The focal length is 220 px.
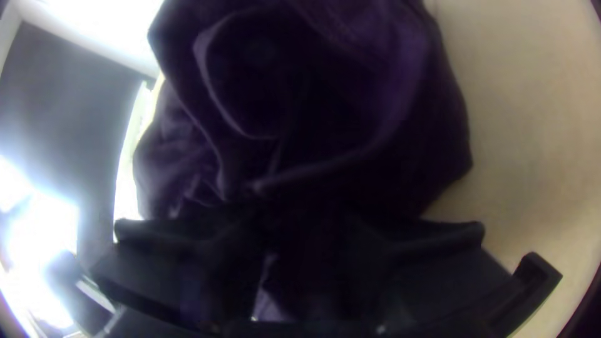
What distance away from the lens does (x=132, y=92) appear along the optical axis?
0.870m

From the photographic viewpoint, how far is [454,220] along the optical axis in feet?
0.219

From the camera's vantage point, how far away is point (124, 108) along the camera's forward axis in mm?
821

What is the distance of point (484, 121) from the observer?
0.066 meters

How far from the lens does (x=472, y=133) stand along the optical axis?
69 millimetres

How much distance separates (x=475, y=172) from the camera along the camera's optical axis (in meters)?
0.066

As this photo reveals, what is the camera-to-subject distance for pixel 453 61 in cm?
7.8

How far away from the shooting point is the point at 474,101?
70mm

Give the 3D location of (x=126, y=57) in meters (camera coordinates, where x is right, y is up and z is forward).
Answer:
(-0.970, 0.477, 0.829)

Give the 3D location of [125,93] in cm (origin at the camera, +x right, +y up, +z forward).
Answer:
(-93.5, 26.6, 83.9)

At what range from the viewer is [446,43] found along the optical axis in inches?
3.03

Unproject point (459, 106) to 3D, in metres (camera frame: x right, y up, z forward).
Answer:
(0.060, 0.014, 0.065)
